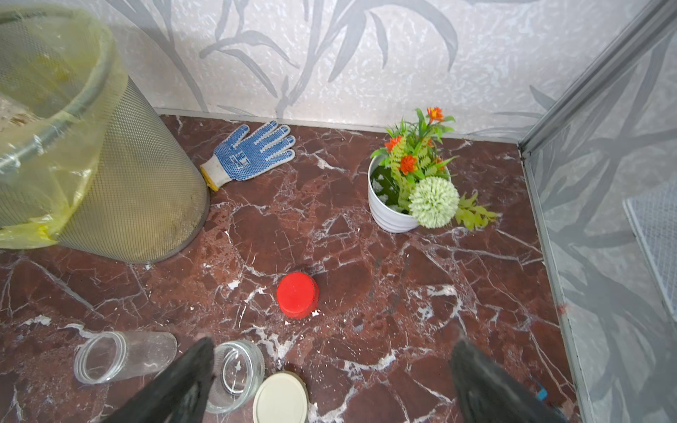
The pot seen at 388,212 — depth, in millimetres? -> Somewhere near 368 millimetres.
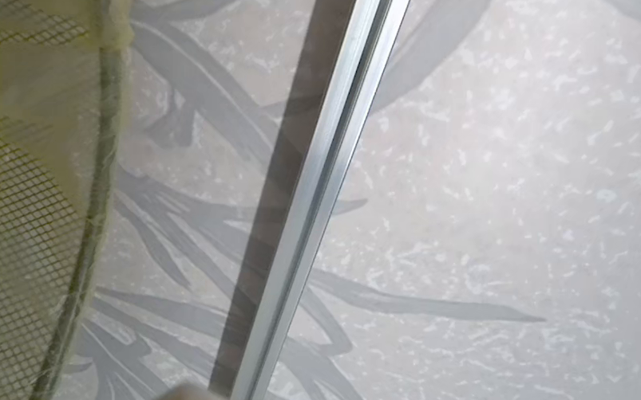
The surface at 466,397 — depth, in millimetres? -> Somewhere near 523 millimetres.
